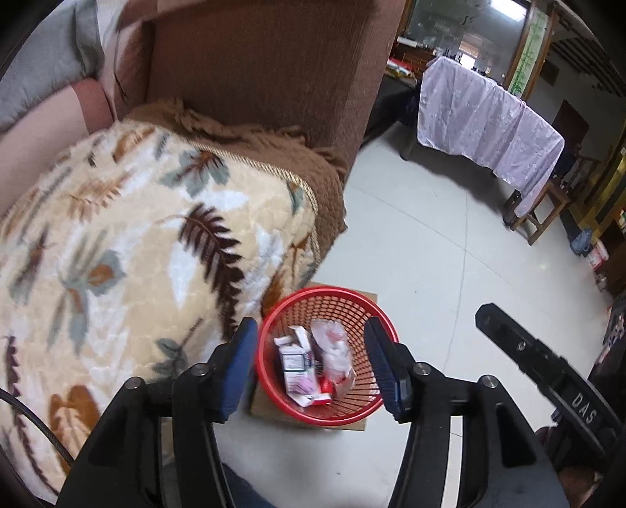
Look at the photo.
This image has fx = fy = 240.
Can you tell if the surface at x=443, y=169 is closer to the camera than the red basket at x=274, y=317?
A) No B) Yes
A)
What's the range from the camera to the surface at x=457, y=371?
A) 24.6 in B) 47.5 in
A)
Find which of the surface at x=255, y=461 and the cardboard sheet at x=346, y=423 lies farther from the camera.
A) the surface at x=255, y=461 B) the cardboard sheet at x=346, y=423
A)
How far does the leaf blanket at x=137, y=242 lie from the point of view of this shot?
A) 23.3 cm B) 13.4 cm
A)
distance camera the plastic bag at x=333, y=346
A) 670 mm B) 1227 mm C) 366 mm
C)
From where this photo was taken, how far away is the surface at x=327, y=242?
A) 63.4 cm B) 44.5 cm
B)
